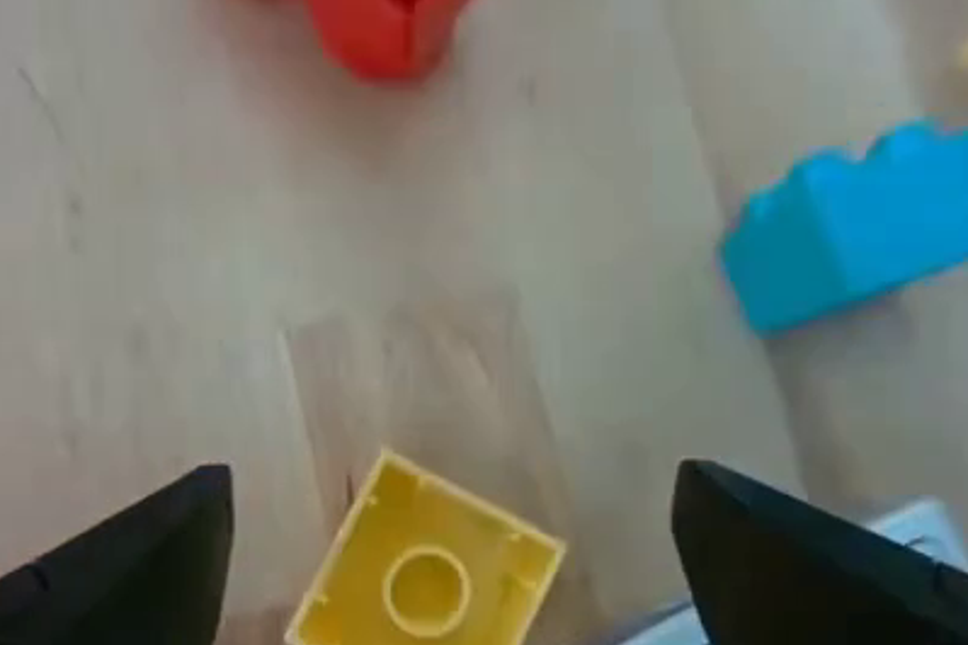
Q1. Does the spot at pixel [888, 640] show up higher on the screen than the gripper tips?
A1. No.

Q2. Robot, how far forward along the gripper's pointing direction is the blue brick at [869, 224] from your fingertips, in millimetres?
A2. 21 millimetres.

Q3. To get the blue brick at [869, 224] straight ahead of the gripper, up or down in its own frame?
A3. Up.

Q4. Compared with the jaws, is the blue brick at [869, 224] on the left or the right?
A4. Right.

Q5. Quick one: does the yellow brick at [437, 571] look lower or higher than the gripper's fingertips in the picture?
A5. Lower.

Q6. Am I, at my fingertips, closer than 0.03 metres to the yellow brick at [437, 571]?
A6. Yes.

